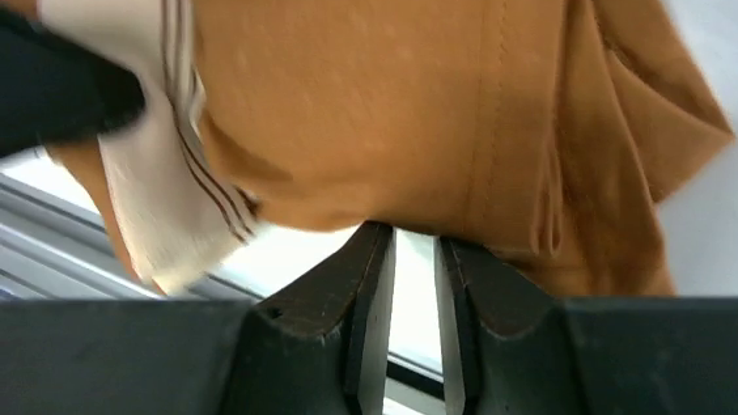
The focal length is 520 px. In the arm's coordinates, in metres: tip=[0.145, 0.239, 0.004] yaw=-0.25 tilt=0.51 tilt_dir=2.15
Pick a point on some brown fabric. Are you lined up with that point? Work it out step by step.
Brown fabric: pixel (440, 50)
Spot straight below the gripper: (408, 206)
Error right in the image ~ 0.012 m
Error up in the image ~ 0.054 m
Image right, in the arm's axes = (cos(yaw), sin(yaw)) = (cos(-0.25), sin(-0.25)) = (0.969, -0.247)
Image up, in the arm's axes = (-sin(yaw), cos(yaw)) = (0.247, 0.969)
Move = error right * image right + error up * image up = 0.012 * (0.969, -0.247) + 0.054 * (0.247, 0.969) = (0.025, 0.049) m
New position = tip + move = (0.145, 0.239) + (0.025, 0.049) = (0.170, 0.288) m
Length of the move = sqrt(0.025**2 + 0.049**2) = 0.055 m
Lined up (within 0.02 m)? 0.055 >= 0.02, so no
